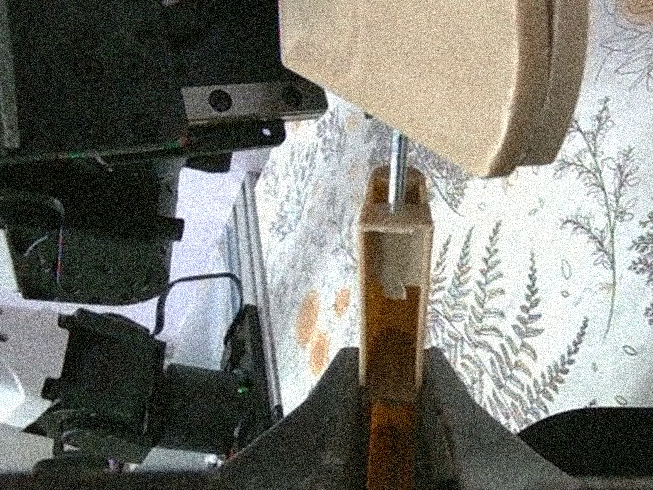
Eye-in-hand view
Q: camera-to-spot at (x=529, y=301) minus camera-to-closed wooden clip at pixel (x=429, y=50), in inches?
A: The gap is 6.4 inches.
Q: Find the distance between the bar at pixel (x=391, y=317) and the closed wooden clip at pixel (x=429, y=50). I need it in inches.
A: Approximately 1.7 inches.
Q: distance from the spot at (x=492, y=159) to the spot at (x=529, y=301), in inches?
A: The distance is about 7.1 inches.
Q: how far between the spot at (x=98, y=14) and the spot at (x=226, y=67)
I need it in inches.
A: I'd say 1.4 inches.
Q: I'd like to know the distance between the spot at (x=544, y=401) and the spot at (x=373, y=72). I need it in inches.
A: My estimate is 6.6 inches.
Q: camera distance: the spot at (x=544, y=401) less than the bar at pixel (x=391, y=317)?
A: No
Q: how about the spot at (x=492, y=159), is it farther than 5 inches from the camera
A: No
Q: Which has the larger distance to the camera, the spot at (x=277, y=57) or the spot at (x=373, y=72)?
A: The spot at (x=277, y=57), it's more distant.
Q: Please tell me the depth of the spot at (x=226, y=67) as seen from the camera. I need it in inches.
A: I'd say 7.3 inches.
